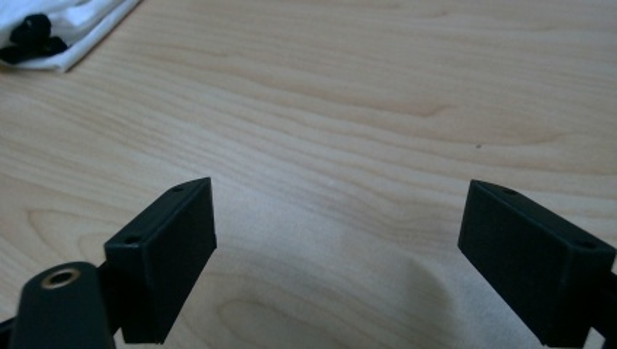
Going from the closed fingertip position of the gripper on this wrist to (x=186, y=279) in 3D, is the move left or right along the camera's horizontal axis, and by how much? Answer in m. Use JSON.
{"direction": "left", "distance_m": 0.040}

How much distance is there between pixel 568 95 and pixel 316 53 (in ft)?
0.449

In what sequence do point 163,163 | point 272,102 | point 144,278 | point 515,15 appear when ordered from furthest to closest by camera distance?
1. point 515,15
2. point 272,102
3. point 163,163
4. point 144,278

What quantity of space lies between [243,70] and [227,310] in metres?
0.135

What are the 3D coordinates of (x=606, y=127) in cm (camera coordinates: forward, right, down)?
(14.7, 14.0, -2.2)

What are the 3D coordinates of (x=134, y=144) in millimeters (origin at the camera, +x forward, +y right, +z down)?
(154, -85, -15)

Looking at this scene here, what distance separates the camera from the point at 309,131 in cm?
15.4

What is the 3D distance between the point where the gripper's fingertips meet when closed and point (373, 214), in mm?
22

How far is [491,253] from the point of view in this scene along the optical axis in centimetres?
8.4

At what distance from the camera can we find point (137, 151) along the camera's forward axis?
0.152m

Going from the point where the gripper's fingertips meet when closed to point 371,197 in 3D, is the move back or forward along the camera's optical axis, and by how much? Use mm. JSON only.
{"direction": "forward", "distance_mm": 18}

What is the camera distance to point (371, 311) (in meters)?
0.103

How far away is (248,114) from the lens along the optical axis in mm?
164

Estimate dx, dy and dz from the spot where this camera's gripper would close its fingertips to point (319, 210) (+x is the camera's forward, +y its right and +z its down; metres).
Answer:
(0.015, -0.004, 0.006)

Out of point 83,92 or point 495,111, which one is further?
point 83,92

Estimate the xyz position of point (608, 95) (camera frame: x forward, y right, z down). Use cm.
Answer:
(15.9, 15.3, -4.1)

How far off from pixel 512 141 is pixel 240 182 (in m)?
0.125

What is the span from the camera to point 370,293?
10.7 centimetres

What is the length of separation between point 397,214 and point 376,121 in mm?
53

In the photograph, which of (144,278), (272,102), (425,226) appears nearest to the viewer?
(144,278)

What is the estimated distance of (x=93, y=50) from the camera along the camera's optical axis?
20.9 centimetres

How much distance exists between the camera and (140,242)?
0.206ft

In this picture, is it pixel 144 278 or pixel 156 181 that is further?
pixel 156 181

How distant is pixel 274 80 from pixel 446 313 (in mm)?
141

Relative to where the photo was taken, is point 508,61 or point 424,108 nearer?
point 424,108

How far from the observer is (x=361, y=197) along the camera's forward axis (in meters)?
0.130

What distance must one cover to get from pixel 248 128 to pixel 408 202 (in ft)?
0.274
